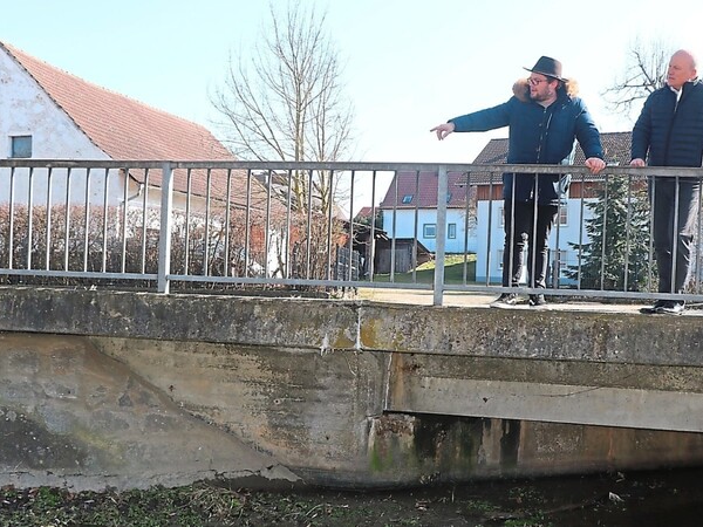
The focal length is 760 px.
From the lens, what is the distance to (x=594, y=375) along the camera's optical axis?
4852 millimetres

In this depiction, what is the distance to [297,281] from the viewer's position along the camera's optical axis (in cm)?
491

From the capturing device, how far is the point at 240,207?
10.4 meters

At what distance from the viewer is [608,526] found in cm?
529

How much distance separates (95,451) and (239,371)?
3.83 ft

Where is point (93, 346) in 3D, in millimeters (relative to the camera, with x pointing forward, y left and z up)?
(5336, 1815, -581)

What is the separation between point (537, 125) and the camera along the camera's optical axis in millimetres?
5536

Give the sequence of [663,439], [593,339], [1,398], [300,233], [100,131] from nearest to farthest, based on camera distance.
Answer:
[593,339], [1,398], [663,439], [300,233], [100,131]

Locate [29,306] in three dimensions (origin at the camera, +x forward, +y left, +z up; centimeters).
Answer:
(513, 218, -29)

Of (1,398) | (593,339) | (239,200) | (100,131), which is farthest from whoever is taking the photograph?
(100,131)

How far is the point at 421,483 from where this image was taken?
552 centimetres

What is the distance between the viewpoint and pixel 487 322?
4678 millimetres

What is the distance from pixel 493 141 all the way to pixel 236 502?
136 ft

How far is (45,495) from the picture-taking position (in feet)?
16.8

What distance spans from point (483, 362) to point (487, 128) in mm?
1790

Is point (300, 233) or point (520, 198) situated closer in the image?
point (520, 198)

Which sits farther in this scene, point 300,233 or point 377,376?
point 300,233

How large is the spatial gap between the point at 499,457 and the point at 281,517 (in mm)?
1882

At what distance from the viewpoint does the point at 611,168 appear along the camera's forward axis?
479cm

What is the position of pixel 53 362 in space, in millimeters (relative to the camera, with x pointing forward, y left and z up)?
(5384, 2117, -703)

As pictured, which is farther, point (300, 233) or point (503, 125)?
point (300, 233)

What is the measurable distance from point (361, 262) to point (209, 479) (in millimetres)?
1965

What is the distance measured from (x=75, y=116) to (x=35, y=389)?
18.6 meters
